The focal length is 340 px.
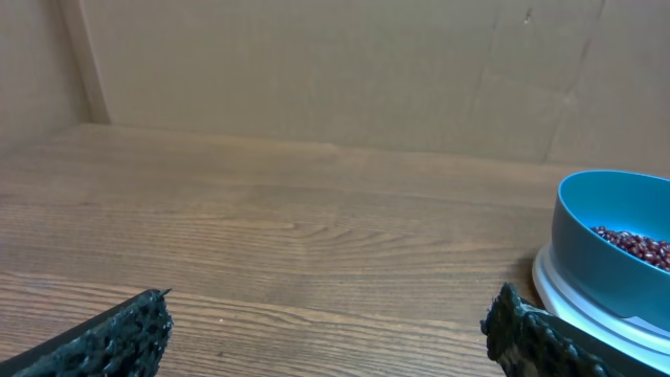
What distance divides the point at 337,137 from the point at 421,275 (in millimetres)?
343

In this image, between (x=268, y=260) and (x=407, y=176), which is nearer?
(x=268, y=260)

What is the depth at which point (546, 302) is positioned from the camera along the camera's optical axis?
11.64 inches

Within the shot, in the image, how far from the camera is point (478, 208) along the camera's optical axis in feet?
1.46

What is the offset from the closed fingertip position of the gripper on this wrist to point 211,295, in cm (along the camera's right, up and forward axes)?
(-11.0, -6.1, 20.7)

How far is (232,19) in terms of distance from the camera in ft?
1.75

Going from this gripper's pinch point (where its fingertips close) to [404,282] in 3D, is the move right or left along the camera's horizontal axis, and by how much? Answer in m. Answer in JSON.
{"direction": "right", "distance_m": 0.067}

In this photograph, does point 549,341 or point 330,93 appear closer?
point 549,341

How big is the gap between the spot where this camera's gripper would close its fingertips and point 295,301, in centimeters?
21.9

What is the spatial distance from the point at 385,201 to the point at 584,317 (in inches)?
9.50

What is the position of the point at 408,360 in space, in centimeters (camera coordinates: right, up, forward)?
(5.5, -13.0, 25.7)

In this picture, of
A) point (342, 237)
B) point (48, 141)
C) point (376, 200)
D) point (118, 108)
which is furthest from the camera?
point (118, 108)

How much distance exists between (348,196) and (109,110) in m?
0.50

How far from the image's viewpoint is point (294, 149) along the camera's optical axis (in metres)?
0.58

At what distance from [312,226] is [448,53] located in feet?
1.16

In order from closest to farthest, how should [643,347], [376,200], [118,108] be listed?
[643,347]
[376,200]
[118,108]

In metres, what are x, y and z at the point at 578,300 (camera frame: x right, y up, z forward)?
(0.199, -0.091, 0.276)

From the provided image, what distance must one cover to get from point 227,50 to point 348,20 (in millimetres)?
203

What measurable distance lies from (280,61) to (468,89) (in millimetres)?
313

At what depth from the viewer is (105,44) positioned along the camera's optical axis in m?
0.57

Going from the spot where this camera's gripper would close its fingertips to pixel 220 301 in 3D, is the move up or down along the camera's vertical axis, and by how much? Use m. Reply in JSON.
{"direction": "down", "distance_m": 0.064}

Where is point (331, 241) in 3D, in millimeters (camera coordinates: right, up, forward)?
(-6, -57, 375)

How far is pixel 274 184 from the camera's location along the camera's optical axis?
1.560ft

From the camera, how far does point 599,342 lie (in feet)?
0.22

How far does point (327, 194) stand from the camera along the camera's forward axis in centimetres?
46.1

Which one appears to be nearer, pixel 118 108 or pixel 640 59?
pixel 640 59

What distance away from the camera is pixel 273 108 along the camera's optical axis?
600 millimetres
